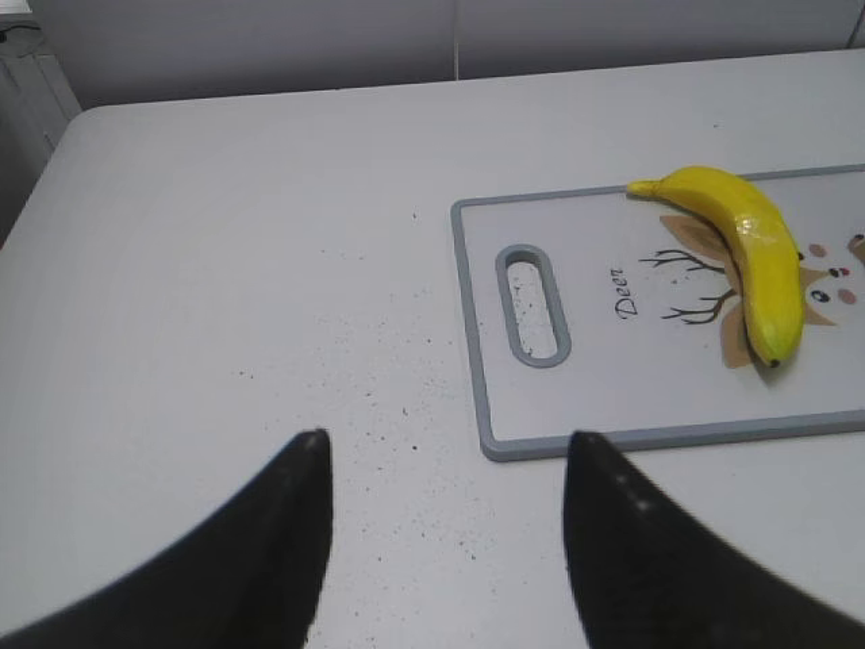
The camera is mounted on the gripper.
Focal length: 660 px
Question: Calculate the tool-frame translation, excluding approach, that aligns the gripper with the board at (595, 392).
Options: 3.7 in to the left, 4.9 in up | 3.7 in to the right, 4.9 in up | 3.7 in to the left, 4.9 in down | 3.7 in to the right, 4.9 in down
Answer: 3.7 in to the right, 4.9 in down

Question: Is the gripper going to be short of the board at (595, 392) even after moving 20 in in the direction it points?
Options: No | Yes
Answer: No

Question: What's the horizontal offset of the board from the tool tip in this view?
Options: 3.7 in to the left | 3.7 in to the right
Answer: 3.7 in to the right

